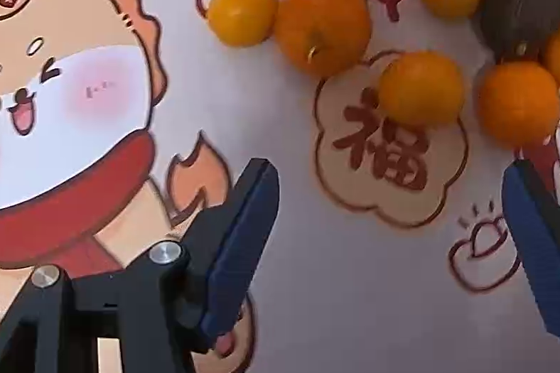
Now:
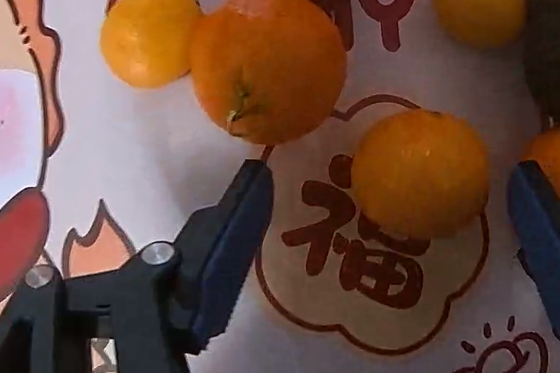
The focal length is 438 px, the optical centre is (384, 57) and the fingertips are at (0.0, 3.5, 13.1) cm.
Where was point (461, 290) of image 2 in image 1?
[454, 179]
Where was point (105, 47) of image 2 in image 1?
[214, 22]
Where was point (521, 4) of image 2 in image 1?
out of view
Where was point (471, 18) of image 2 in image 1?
[444, 0]
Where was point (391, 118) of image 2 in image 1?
[400, 63]
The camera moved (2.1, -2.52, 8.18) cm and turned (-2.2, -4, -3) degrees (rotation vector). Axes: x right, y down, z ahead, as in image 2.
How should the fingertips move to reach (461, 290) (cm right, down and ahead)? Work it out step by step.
Same point in image 1: (454, 179)
Lens distortion: too large to triangulate
Estimated depth ≈ 13.8 cm
Right of the camera ≈ 2.7 cm
Down from the camera ≈ 8.3 cm
Offset = (right, down, depth) - fingertips = (2.7, 8.3, 13.8) - (0.0, 3.5, 13.1) = (2.7, 4.8, 0.7) cm
If I closed now, would that point be between the fingertips? no
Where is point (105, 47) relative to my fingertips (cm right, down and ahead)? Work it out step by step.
Same point in image 1: (214, 22)
Lens distortion: too large to triangulate
Estimated depth ≈ 11.4 cm
Right of the camera ≈ -8.5 cm
Down from the camera ≈ -0.3 cm
Offset = (right, down, depth) - fingertips = (-8.5, -0.3, 11.4) - (0.0, 3.5, 13.1) = (-8.5, -3.8, -1.7) cm
If I closed now, would that point be between the fingertips? no
